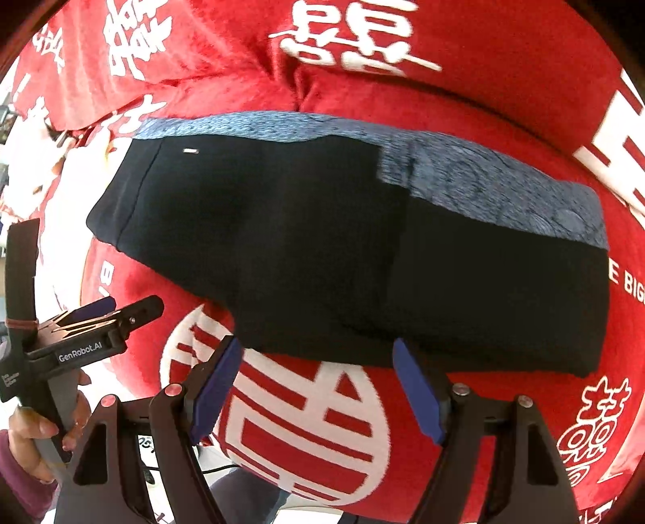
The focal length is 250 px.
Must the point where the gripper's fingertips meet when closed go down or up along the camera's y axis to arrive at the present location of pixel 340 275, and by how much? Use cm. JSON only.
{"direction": "up", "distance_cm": 3.7}

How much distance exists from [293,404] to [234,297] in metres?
0.105

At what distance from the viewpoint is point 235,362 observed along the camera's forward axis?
103 millimetres

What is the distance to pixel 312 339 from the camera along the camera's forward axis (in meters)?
0.177

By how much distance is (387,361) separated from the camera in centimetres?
16.4

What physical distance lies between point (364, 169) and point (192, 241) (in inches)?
6.68

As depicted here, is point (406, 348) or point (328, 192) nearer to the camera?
point (406, 348)

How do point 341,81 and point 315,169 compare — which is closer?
point 315,169

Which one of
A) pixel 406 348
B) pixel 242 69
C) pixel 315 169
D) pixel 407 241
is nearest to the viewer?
pixel 406 348

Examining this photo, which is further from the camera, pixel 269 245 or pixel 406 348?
pixel 269 245

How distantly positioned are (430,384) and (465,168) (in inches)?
6.02

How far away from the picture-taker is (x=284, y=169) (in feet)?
0.673

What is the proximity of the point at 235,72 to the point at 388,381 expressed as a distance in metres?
0.416

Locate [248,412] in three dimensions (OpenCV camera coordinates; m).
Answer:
(-0.065, 0.129, 0.205)

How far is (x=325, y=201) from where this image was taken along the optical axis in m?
0.185

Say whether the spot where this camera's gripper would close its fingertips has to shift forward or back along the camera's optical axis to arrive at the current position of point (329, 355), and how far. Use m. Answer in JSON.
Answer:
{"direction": "forward", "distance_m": 0.045}

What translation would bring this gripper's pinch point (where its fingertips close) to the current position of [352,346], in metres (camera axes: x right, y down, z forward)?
(0.024, 0.013, 0.041)

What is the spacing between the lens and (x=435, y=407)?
0.216ft

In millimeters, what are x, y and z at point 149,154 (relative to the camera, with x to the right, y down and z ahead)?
(-214, -156, 236)

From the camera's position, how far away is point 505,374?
0.141m

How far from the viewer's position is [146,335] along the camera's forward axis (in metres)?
0.243

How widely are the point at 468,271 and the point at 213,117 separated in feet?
0.959

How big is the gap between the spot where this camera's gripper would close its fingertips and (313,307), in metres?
0.053

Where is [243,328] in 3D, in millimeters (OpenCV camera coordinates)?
(-60, 43, 195)

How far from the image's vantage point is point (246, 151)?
8.55 inches

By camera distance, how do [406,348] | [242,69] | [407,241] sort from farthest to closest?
1. [242,69]
2. [407,241]
3. [406,348]

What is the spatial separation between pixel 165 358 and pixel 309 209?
232 mm
